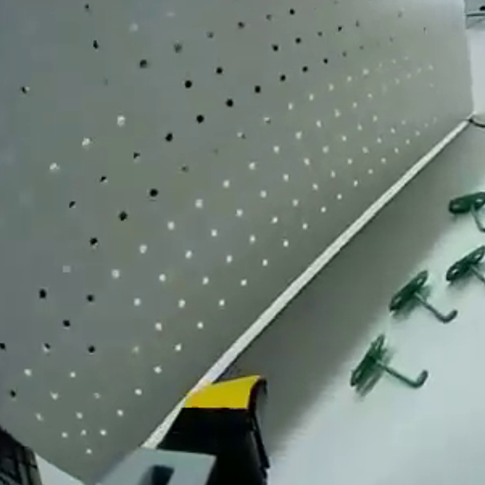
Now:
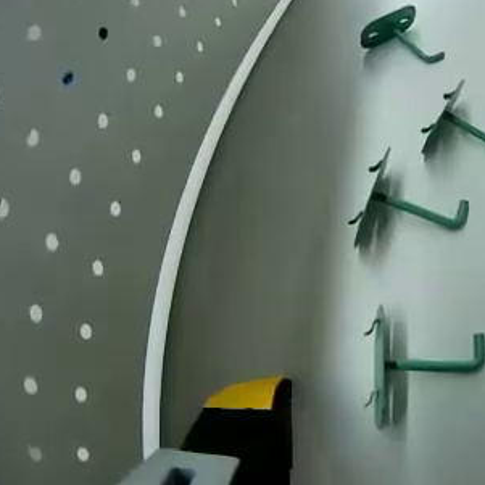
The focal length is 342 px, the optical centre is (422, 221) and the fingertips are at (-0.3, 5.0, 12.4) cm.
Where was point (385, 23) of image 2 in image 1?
[466, 200]
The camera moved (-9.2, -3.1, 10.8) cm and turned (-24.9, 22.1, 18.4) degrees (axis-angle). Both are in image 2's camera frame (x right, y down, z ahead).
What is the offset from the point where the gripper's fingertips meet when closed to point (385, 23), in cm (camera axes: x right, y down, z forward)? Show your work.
Match in image 1: (466, 200)
Lens distortion: large, but it mostly cancels out here
With the camera's turn undone = (466, 200) rotated by (24.9, -22.1, -18.4) degrees = (290, 41)
Shift in x = 290 - 385 = -95 px
Pixels from centre = 290 - 422 = -132 px
Depth = (focal length * move right - pixels from centre * move ahead) / shift = (342 * (-9.2) - (-132) * 10.8) / (-95) = (-3146.4 - (-1425.6)) / (-95) = -1720.8 / (-95) = 18.1 cm
Right of the camera ~ -2.2 cm
Down from the camera ~ -12.0 cm
From the fingertips = (right, down, depth) - fingertips = (-2.2, -12.0, 18.1) - (-0.3, 5.0, 12.4) = (-1.9, -17.0, 5.7) cm
Is that point where the fingertips would close? no
